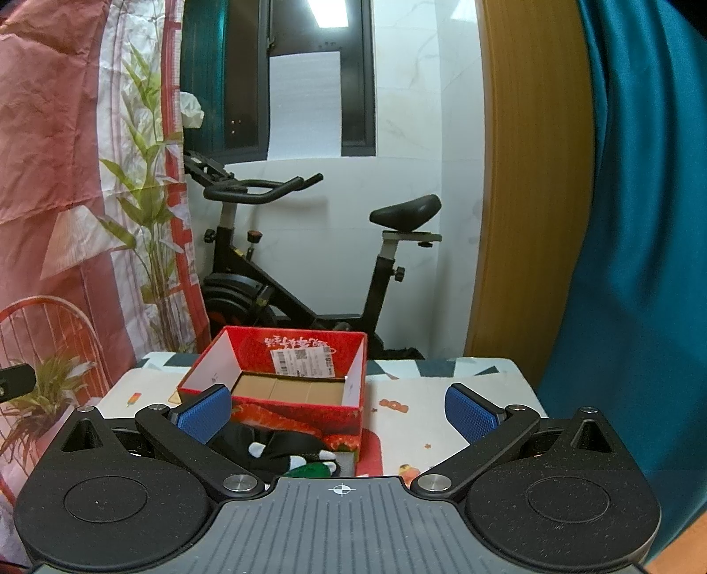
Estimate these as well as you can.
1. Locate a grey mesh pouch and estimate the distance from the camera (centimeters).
not visible
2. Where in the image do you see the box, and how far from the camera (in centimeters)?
(283,384), 70.5 cm
